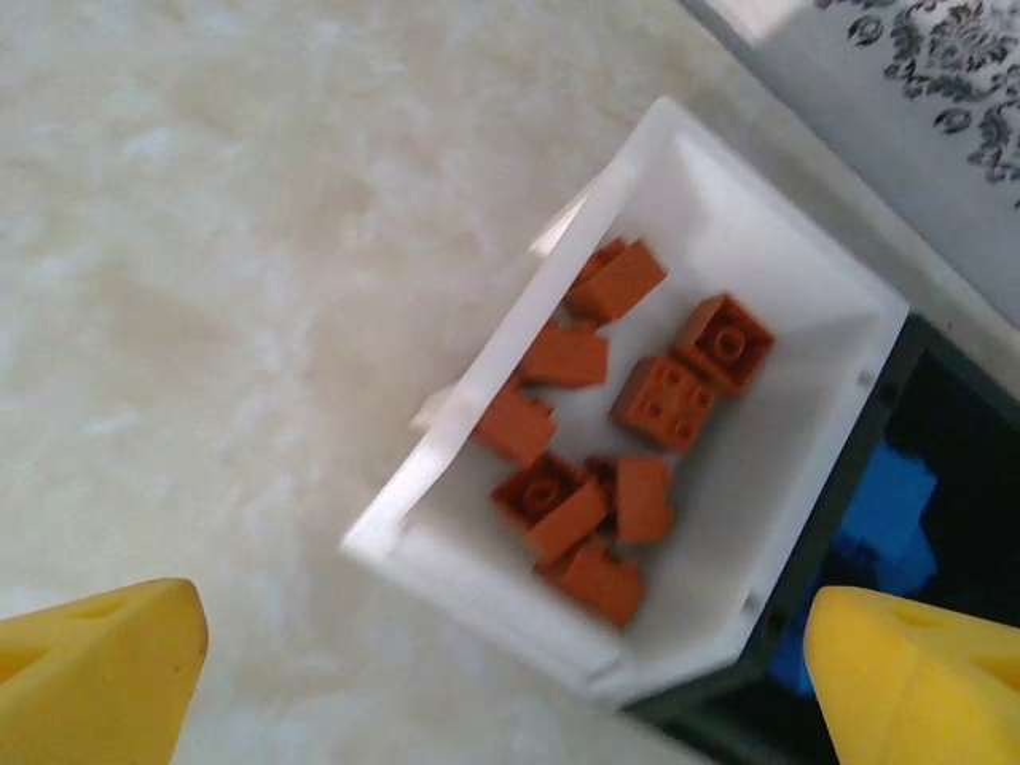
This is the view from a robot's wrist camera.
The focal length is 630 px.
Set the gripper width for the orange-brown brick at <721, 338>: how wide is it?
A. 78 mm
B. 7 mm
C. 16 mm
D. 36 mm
D
